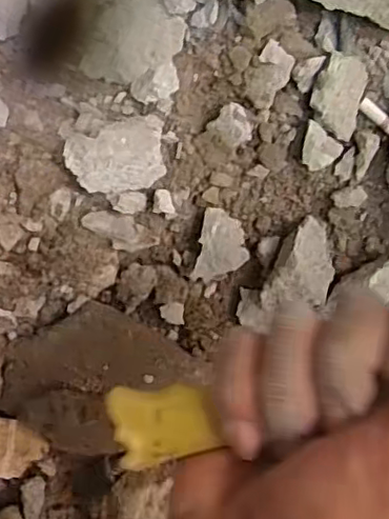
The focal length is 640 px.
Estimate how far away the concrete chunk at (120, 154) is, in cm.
35.1
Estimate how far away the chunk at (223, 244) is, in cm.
36.4
